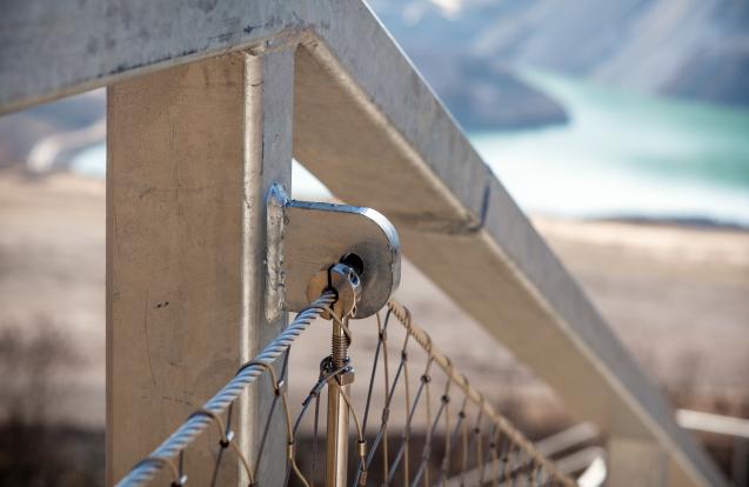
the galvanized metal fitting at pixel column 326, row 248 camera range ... 25.8 inches
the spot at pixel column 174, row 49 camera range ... 22.1 inches
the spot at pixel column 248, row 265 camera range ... 25.6 inches
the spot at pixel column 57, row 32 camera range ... 19.8 inches
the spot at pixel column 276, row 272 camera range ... 26.3 inches
